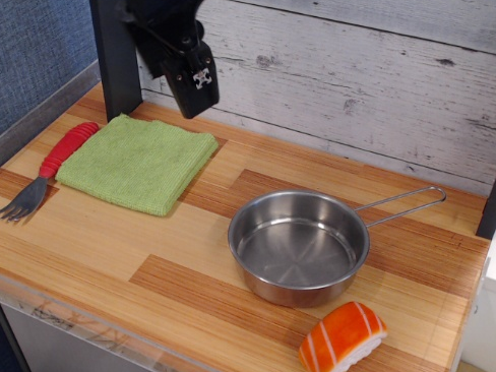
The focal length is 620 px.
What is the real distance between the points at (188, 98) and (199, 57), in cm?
3.5
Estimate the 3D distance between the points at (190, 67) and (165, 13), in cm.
3.8
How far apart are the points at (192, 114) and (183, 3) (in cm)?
6.9
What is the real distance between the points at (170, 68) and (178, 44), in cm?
1.8
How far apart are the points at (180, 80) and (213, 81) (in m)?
0.025
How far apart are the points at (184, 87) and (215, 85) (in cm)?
2.4
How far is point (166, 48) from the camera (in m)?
0.389
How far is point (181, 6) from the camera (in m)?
0.374
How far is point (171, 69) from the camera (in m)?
0.368
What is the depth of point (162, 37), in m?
0.363
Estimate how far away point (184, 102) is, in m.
0.393
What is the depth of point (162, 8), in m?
0.369
